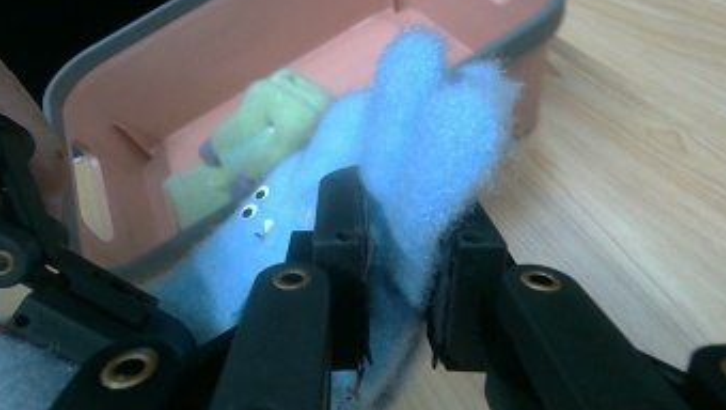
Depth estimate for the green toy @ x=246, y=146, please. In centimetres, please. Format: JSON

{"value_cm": 31.3}

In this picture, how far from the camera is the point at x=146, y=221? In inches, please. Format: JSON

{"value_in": 11.6}

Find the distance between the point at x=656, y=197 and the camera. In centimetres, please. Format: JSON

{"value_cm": 23.6}

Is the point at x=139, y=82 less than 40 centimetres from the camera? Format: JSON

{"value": true}

